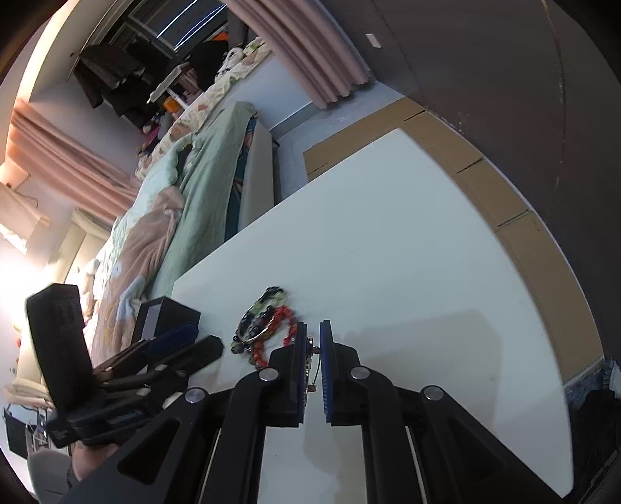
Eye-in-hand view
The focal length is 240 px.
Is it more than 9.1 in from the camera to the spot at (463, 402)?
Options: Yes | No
No
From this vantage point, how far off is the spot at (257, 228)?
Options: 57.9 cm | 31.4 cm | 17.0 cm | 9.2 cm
31.4 cm
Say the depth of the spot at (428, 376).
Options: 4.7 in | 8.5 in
4.7 in
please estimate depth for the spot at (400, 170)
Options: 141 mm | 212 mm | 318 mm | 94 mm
212 mm
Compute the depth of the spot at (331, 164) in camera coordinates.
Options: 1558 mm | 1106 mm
1106 mm
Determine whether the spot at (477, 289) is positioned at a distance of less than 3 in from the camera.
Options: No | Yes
No
